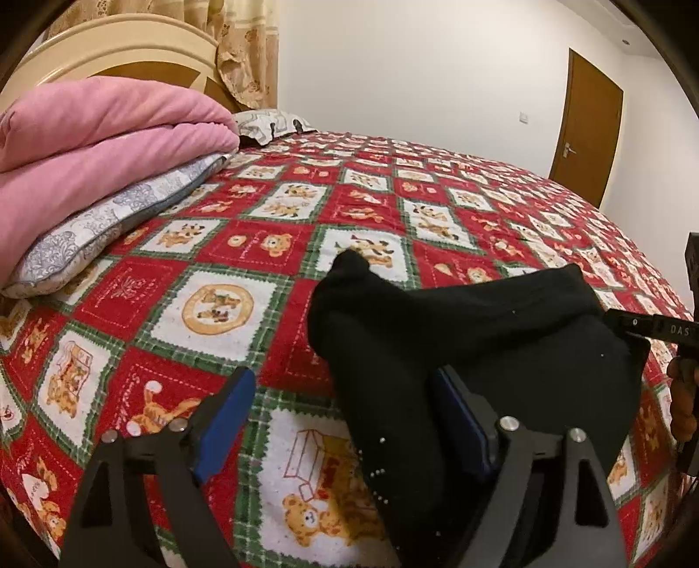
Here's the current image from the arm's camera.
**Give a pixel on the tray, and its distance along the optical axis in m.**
no tray in this image

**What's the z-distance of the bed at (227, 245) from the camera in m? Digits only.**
0.23

